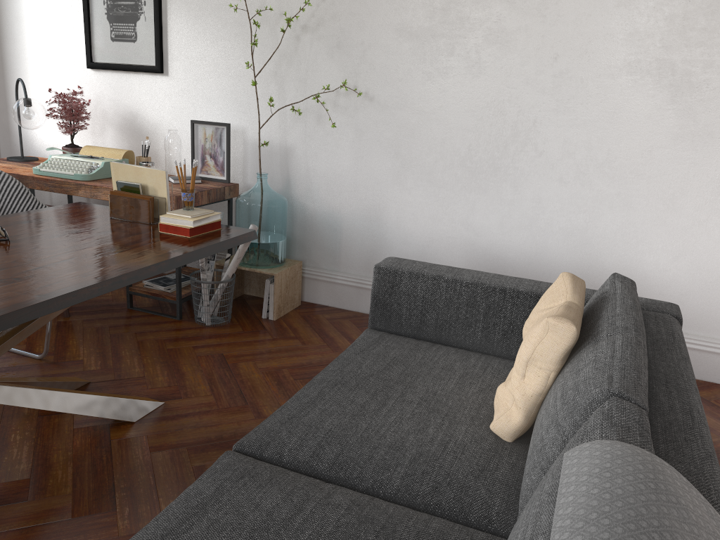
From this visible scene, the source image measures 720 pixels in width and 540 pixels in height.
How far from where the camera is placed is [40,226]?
2552 mm

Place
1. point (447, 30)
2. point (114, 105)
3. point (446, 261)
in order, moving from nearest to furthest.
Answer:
point (447, 30) < point (446, 261) < point (114, 105)

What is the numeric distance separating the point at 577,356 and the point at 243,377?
1.75m

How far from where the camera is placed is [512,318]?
8.35 feet

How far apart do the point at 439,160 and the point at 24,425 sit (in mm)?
2477

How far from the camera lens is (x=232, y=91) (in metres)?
4.00

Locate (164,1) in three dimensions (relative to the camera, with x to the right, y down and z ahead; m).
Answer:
(-1.26, -1.82, 4.02)

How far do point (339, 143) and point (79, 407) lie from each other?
7.12ft

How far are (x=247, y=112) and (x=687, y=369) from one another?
3050mm

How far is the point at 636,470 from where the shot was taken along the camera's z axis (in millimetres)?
1032

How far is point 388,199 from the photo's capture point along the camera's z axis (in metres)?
3.79

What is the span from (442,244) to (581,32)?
1.34 meters

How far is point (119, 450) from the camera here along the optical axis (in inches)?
93.5

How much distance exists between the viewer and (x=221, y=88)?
4019 millimetres

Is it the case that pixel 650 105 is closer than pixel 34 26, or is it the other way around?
pixel 650 105

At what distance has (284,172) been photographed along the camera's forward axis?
4006 millimetres

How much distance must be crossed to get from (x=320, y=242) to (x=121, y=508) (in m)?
2.28

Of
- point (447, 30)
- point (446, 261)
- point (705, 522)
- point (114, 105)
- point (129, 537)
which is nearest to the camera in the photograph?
point (705, 522)

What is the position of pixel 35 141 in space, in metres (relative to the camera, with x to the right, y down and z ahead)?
(-2.46, -1.08, 4.73)

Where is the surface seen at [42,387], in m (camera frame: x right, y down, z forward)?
(-1.19, 0.39, 2.34)

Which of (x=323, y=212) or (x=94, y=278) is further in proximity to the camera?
(x=323, y=212)

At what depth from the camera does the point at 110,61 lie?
4276 millimetres

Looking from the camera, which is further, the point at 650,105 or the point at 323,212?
the point at 323,212
